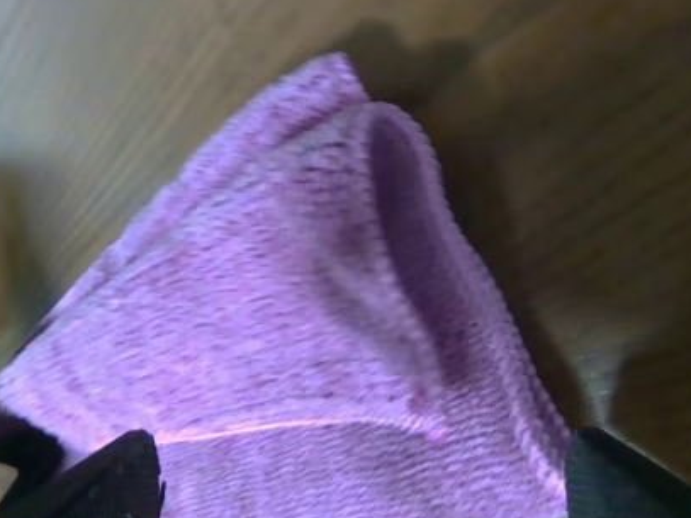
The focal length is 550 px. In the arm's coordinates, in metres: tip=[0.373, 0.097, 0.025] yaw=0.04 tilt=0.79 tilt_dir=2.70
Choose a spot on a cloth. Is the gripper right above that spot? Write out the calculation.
Cloth: at (282, 332)
Where the gripper would land: (432, 433)
Gap right in the image ≈ -0.038 m
Gap up in the image ≈ 0.017 m
Image right, in the arm's axes = (cos(yaw), sin(yaw)) = (cos(0.04), sin(0.04)) = (0.999, 0.040)
Image up, in the arm's axes = (-sin(yaw), cos(yaw)) = (-0.040, 0.999)
Move = gap right × image right + gap up × image up = -0.038 × (0.999, 0.040) + 0.017 × (-0.040, 0.999) = (-0.039, 0.015) m
Goal = tip + move = (0.373, 0.097) + (-0.039, 0.015) = (0.334, 0.112) m
Length of the move = √((-0.039)² + 0.015²) = 0.042 m
Lined up (within 0.02 m)? 0.042 ≥ 0.02, so no
